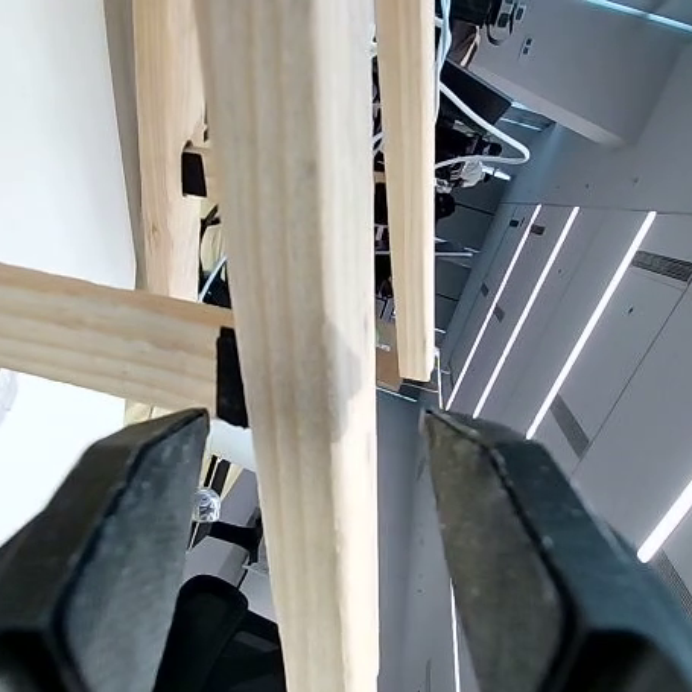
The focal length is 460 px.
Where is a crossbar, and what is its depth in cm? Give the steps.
Location: (43, 320)
Opposite edges: (15, 371), (37, 271)
Apparent size = sqrt((37 - 15)^2 + (371 - 271)^2) = 102 px
True size: about 2.7 cm
Depth = focal length * true size / apparent size = 460 * 2.7 / 102 = 12.2 cm
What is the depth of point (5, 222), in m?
0.197
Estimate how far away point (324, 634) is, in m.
0.110
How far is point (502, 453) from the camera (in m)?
0.073
